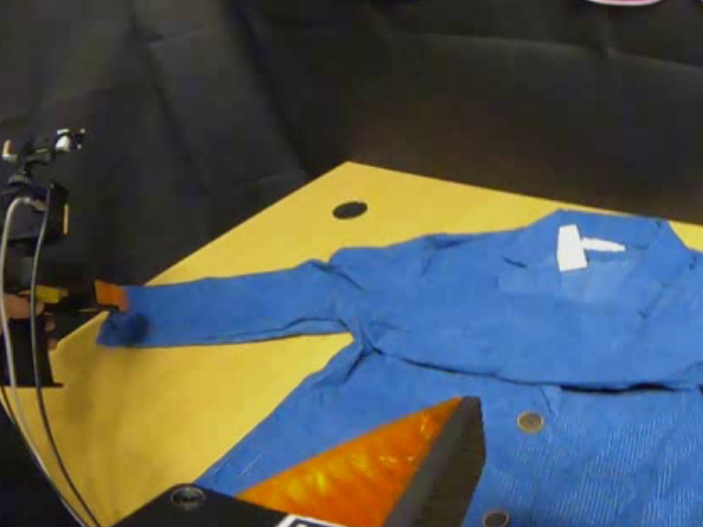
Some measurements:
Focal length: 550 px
Looking at this photo, is the chest at (545, 354) or the blue button-front jacket at (595, 472) farther from where the picture was taken?
The chest.

I'm checking: the spot at pixel (661, 228) further than 100 centimeters from the camera? (yes/no)
No.

Looking at this photo, would you say the spot at pixel (477, 519) is nearer to the camera than the spot at pixel (563, 297)? (yes/no)
Yes.

What distance separates the chest at (545, 354) from the blue button-front jacket at (595, 472)?
14.8 centimeters.

Find the depth of the spot at pixel (191, 393).
52.0 centimeters.

How big is the depth gap between the spot at pixel (631, 182) and the spot at pixel (545, 487)?
27.1 centimeters.

Can you estimate how far the spot at pixel (661, 228) is from the spot at pixel (191, 393)?
58.0 centimeters.

Work out how far the spot at pixel (626, 381) is from the camera's viewpoint.
39.2 centimeters.

